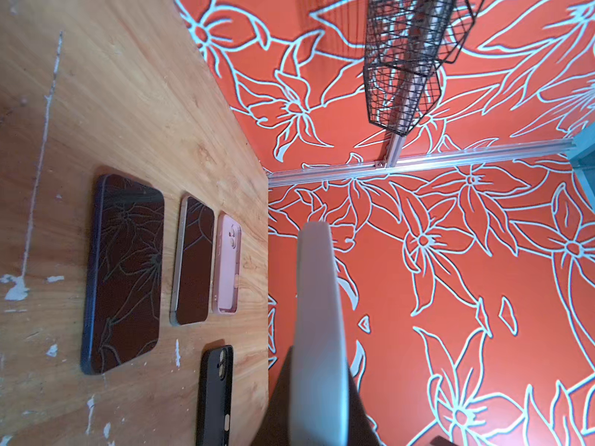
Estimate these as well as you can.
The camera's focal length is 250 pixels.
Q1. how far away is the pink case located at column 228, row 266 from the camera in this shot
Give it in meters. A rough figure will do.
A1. around 0.44 meters

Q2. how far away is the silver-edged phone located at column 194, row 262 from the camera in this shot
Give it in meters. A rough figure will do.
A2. around 0.33 meters

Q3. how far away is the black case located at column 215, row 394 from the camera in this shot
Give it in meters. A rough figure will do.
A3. around 0.36 meters

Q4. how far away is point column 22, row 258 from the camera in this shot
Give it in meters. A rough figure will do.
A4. around 0.16 meters

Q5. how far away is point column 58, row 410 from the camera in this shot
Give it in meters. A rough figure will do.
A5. around 0.18 meters

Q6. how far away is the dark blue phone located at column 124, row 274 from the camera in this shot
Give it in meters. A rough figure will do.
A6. around 0.23 meters

